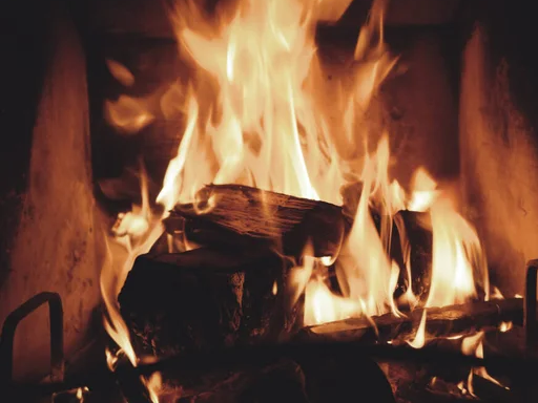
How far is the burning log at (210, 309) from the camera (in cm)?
89.2
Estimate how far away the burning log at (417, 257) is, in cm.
102.7
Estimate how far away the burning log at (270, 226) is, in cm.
99.2
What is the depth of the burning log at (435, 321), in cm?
95.7
